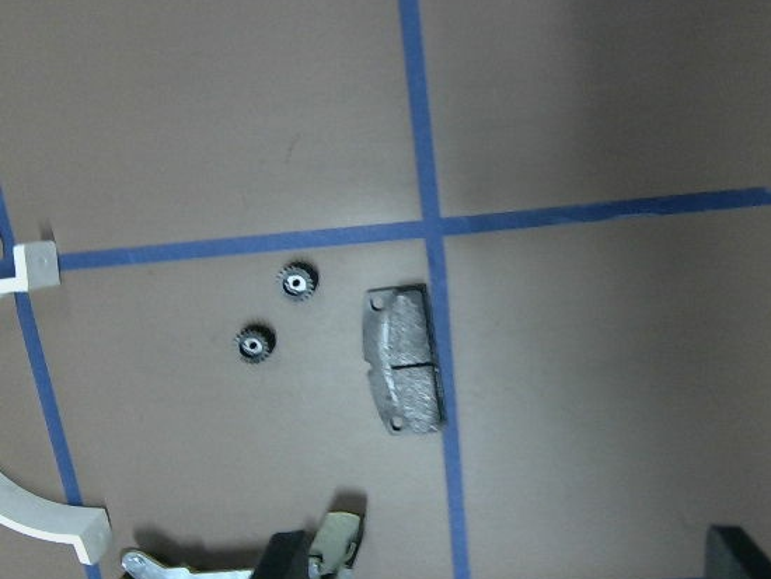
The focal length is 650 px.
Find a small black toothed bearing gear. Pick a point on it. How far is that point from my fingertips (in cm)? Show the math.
Where the fingertips would meet: pixel (502, 542), depth ~ 16.0 cm
Small black toothed bearing gear: pixel (257, 341), depth ~ 37.0 cm
Ahead = object depth - fingertip depth = 37.0 - 16.0 = 21.0 cm
Right of the fingertips ~ -12.3 cm
Down from the fingertips ~ -3.9 cm
Distance = sqrt(ahead**2 + right**2 + down**2) = sqrt(21.0**2 + (-12.3)**2 + (-3.9)**2) = 24.6 cm
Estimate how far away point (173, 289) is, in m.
0.372
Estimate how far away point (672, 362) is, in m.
0.370
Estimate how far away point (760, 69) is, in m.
0.327
